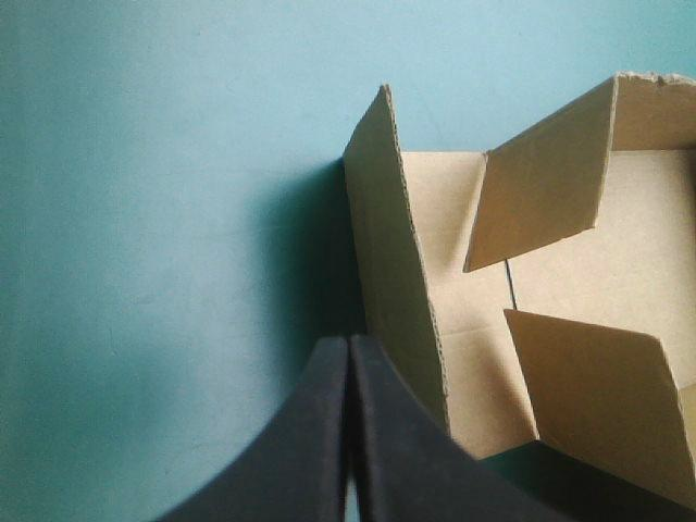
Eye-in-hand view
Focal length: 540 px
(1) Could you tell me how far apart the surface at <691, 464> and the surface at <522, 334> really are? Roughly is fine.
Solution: 10 centimeters
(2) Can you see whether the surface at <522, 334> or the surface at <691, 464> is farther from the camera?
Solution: the surface at <522, 334>
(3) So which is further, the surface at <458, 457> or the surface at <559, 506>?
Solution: the surface at <559, 506>
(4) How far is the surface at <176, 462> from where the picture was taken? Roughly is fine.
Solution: 24 centimeters
